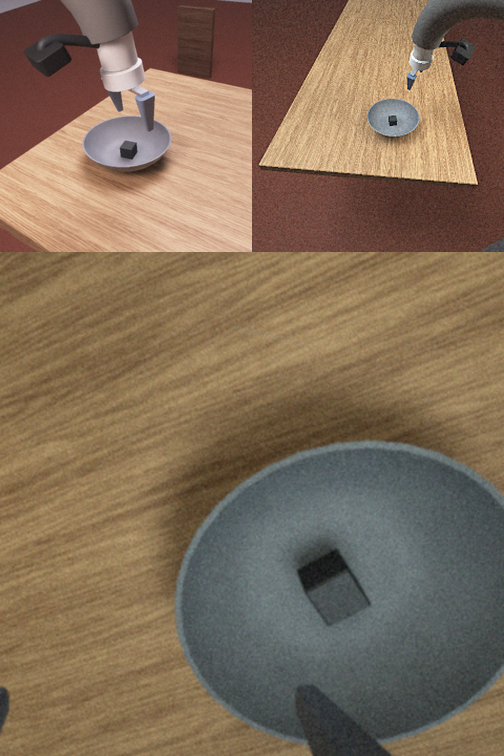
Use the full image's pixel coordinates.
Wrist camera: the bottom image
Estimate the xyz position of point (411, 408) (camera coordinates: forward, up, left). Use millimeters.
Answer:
(256, 47, -75)

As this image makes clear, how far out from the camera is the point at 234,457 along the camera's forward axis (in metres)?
0.26

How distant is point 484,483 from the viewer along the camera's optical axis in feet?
0.75

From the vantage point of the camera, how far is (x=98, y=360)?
0.23 m

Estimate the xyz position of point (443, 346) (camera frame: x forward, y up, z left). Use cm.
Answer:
(24.7, 7.4, -8.7)

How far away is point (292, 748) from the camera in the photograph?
32.8cm

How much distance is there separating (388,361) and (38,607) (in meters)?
0.23

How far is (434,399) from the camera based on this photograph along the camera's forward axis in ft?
0.84

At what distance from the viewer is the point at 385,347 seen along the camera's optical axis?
24.4cm

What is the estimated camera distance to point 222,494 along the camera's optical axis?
0.26 metres

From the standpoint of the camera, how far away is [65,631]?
0.28 metres

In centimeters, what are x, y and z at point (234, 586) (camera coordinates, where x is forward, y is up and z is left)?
(27.3, -4.5, 1.0)

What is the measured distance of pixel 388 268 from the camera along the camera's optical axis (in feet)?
0.76
